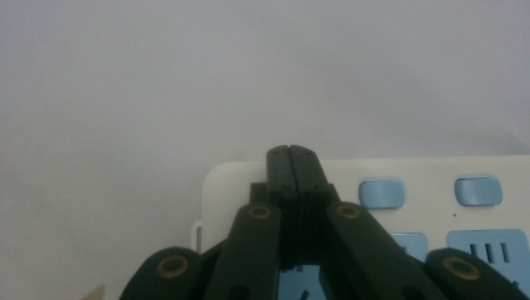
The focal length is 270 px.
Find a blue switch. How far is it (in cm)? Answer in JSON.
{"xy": [478, 190], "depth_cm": 11.3}
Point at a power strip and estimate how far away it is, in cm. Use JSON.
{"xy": [456, 196], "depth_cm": 11.5}
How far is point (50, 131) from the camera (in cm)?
14.3
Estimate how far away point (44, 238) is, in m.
0.133
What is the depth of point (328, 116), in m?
0.152
